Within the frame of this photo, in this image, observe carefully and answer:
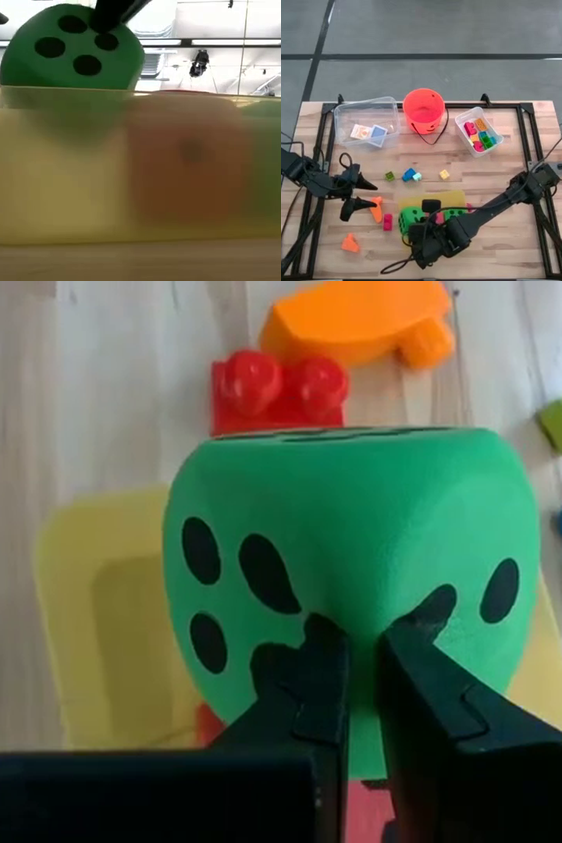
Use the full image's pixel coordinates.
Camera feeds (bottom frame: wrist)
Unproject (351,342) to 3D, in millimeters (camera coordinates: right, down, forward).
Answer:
(35, -106, 244)

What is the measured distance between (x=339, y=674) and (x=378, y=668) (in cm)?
2.1

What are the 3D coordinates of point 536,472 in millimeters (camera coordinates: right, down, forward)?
(155, -54, 296)

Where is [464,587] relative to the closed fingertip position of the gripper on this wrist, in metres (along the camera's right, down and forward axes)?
(0.021, -0.012, 0.001)

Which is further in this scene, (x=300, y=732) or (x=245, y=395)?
(x=245, y=395)

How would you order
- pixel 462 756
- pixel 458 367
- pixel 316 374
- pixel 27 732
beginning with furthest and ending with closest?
pixel 458 367
pixel 316 374
pixel 27 732
pixel 462 756

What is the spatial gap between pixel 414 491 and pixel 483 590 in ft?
0.113

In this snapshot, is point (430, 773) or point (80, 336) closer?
point (430, 773)

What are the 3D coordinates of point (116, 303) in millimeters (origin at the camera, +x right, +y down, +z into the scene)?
(-79, -125, 251)

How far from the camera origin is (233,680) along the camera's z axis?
12.6 cm

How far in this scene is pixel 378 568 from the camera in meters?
0.093

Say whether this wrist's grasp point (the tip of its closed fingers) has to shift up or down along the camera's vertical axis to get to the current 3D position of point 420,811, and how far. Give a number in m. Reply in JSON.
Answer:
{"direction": "down", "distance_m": 0.019}

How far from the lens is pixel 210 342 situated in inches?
10.21

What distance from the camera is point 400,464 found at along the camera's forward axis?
3.86 inches

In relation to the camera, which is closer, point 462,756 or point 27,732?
point 462,756

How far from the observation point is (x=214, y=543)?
0.120m

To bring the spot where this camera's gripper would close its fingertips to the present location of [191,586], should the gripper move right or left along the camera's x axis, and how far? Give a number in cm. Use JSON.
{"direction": "left", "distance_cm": 4.2}

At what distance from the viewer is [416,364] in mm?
277

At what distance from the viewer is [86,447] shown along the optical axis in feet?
0.772

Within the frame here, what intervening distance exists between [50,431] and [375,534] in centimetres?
19.1

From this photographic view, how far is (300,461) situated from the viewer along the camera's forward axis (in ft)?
0.338

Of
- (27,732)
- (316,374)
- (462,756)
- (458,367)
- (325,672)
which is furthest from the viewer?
(458,367)

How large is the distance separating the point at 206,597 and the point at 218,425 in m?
0.136

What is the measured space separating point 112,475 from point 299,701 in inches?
7.56

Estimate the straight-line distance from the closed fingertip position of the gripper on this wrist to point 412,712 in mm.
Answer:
32

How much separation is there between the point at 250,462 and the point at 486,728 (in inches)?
2.80

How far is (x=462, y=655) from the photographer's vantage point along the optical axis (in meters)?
0.115
